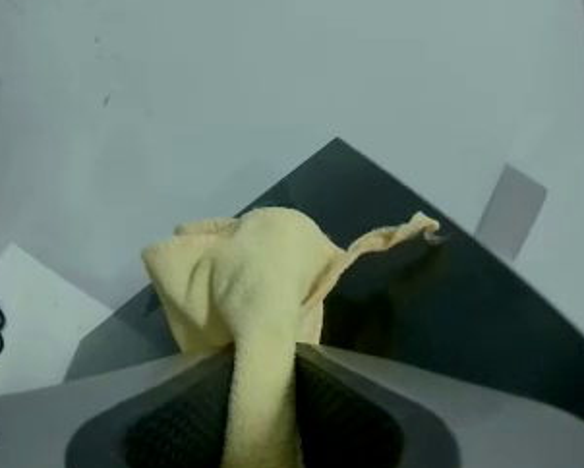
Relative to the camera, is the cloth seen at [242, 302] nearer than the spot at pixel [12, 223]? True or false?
True
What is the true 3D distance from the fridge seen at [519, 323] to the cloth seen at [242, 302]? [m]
0.105 m
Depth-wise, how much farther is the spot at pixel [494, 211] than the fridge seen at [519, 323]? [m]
0.661 m
